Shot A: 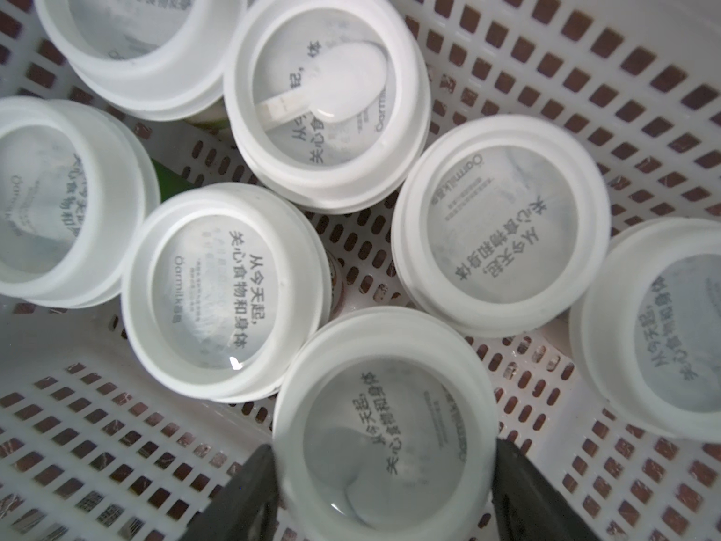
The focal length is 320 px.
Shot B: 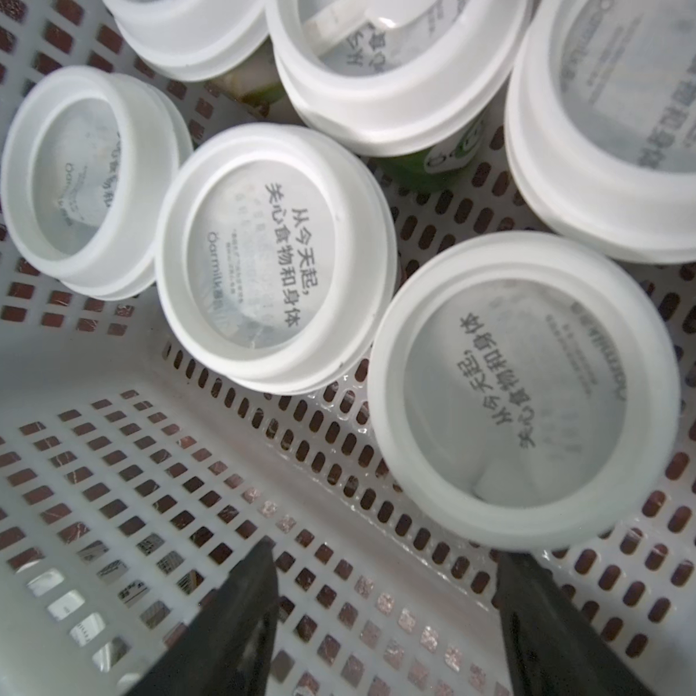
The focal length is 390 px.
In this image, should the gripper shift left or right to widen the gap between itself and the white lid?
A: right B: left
B
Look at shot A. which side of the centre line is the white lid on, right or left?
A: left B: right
B
